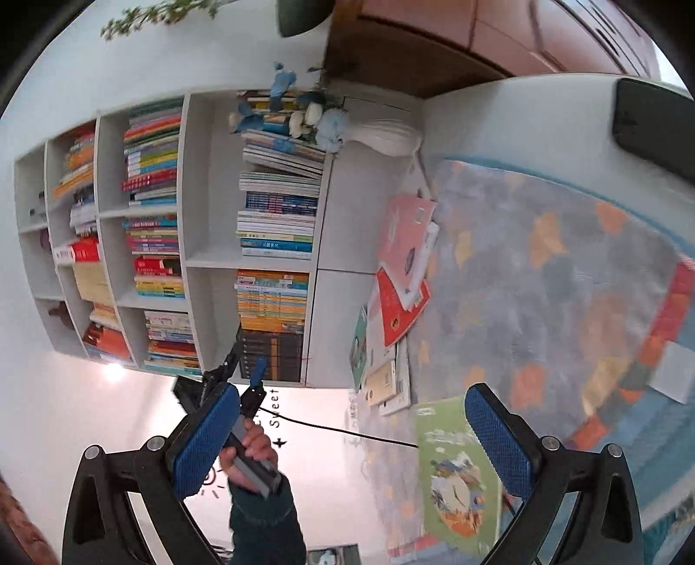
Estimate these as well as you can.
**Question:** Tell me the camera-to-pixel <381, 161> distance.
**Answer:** ~576 mm

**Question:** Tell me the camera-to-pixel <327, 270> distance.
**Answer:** ~750 mm

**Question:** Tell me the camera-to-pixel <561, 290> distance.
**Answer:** ~165 mm

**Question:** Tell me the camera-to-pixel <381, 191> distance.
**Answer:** ~624 mm

